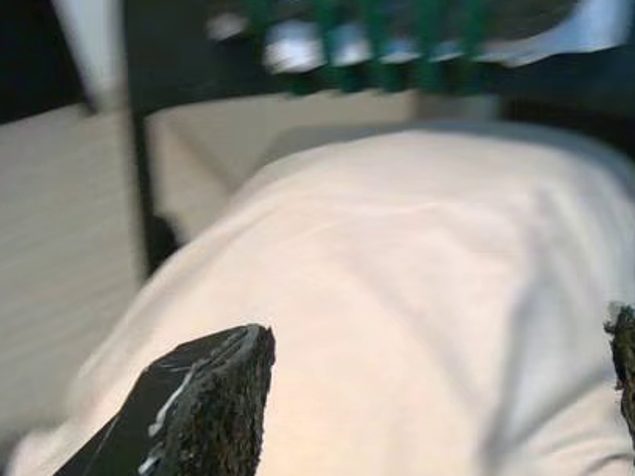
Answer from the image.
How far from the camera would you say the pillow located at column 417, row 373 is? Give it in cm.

~28.2 centimeters

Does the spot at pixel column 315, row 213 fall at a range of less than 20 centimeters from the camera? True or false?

False

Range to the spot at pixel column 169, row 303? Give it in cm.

~35.3 centimeters

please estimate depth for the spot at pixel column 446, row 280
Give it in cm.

~32.3 centimeters

